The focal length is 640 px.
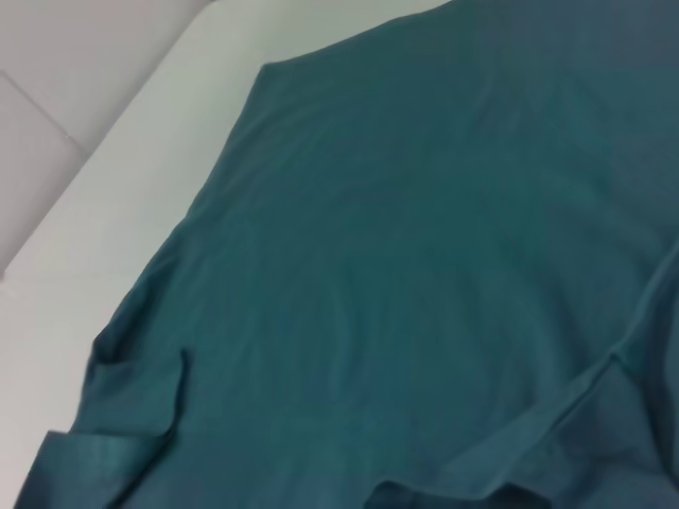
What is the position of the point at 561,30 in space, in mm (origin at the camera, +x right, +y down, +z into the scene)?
(164, -172, 493)

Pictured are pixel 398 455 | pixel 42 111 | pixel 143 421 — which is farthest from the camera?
pixel 42 111

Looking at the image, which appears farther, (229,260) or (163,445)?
(229,260)

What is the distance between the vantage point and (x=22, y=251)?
0.80m

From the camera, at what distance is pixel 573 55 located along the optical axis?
1.521 feet

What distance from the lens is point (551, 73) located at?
1.522 ft

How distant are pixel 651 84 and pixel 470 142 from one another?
0.12 meters

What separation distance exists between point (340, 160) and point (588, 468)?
0.34 meters

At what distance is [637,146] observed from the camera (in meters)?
0.38

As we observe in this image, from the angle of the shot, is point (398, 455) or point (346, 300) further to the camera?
point (346, 300)

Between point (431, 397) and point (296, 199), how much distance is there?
0.823ft

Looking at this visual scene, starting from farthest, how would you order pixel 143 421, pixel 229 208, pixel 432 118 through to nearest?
pixel 229 208, pixel 432 118, pixel 143 421

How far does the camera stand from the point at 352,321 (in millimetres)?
406

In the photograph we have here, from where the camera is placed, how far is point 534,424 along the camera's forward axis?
0.934 ft

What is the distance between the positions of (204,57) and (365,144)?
47.7cm

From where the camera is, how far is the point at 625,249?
13.09 inches

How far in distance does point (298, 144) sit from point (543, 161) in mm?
259

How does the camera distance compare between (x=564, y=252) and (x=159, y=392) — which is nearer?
(x=564, y=252)

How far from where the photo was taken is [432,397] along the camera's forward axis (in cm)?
33.6

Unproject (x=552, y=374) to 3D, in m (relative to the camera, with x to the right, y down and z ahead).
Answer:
(0.098, 0.056, 0.307)

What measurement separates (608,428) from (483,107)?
0.28 meters

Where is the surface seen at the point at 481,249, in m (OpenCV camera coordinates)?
(0.082, -0.004, 0.387)

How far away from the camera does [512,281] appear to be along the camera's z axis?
0.36 metres
